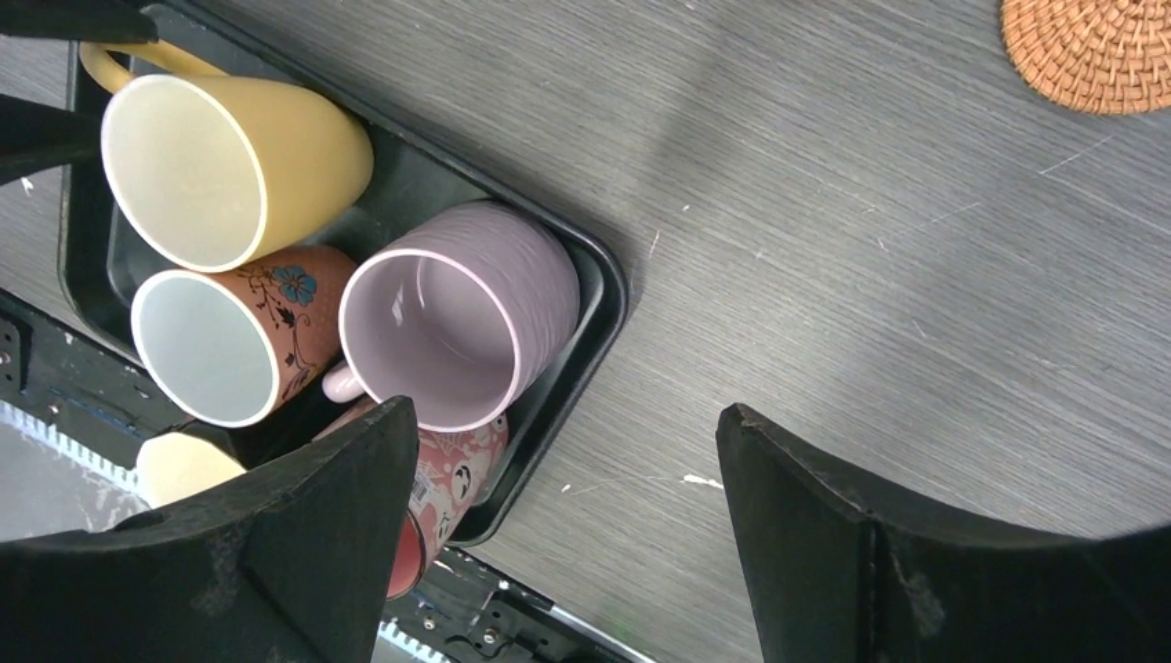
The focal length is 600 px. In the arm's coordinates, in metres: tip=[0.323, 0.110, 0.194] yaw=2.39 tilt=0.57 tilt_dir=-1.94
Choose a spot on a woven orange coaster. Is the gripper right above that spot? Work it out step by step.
Woven orange coaster: pixel (1087, 44)
Where the gripper would land: (652, 257)
Gap right in the image ≈ 0.170 m
Gap up in the image ≈ 0.098 m
Image right, in the arm's axes = (cos(yaw), sin(yaw)) = (cos(2.39), sin(2.39)) = (-0.731, 0.683)
Image up, in the arm's axes = (-sin(yaw), cos(yaw)) = (-0.683, -0.731)
Move = gap right × image right + gap up × image up = 0.170 × (-0.731, 0.683) + 0.098 × (-0.683, -0.731) = (-0.191, 0.044) m
Target = tip + move = (0.323, 0.110) + (-0.191, 0.044) = (0.132, 0.154) m
Length of the move = √((-0.191)² + 0.044²) = 0.196 m
Lined up (within 0.02 m)? 0.196 ≥ 0.02, so no
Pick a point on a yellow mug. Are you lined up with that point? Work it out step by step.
Yellow mug: pixel (238, 159)
Where the gripper would land: (652, 257)
Gap right in the image ≈ -0.169 m
Gap up in the image ≈ 0.053 m
Image right, in the arm's axes = (cos(yaw), sin(yaw)) = (cos(2.39), sin(2.39)) = (-0.731, 0.683)
Image up, in the arm's axes = (-sin(yaw), cos(yaw)) = (-0.683, -0.731)
Move = gap right × image right + gap up × image up = -0.169 × (-0.731, 0.683) + 0.053 × (-0.683, -0.731) = (0.087, -0.154) m
Target = tip + move = (0.323, 0.110) + (0.087, -0.154) = (0.410, -0.044) m
Length of the move = √(0.087² + (-0.154)²) = 0.177 m
Lined up (within 0.02 m)? 0.177 ≥ 0.02, so no
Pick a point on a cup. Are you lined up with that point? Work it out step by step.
Cup: pixel (457, 318)
Where the gripper would land: (652, 257)
Gap right in the image ≈ -0.111 m
Gap up in the image ≈ -0.039 m
Image right, in the arm's axes = (cos(yaw), sin(yaw)) = (cos(2.39), sin(2.39)) = (-0.731, 0.683)
Image up, in the arm's axes = (-sin(yaw), cos(yaw)) = (-0.683, -0.731)
Move = gap right × image right + gap up × image up = -0.111 × (-0.731, 0.683) + (-0.039) × (-0.683, -0.731) = (0.108, -0.047) m
Target = tip + move = (0.323, 0.110) + (0.108, -0.047) = (0.431, 0.063) m
Length of the move = √(0.108² + (-0.047)²) = 0.118 m
Lined up (within 0.02 m)? 0.118 ≥ 0.02, so no
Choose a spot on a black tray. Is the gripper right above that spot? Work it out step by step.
Black tray: pixel (424, 180)
Where the gripper would land: (652, 257)
Gap right in the image ≈ -0.128 m
Gap up in the image ≈ 0.038 m
Image right, in the arm's axes = (cos(yaw), sin(yaw)) = (cos(2.39), sin(2.39)) = (-0.731, 0.683)
Image up, in the arm's axes = (-sin(yaw), cos(yaw)) = (-0.683, -0.731)
Move = gap right × image right + gap up × image up = -0.128 × (-0.731, 0.683) + 0.038 × (-0.683, -0.731) = (0.068, -0.115) m
Target = tip + move = (0.323, 0.110) + (0.068, -0.115) = (0.391, -0.005) m
Length of the move = √(0.068² + (-0.115)²) = 0.134 m
Lined up (within 0.02 m)? 0.134 ≥ 0.02, so no
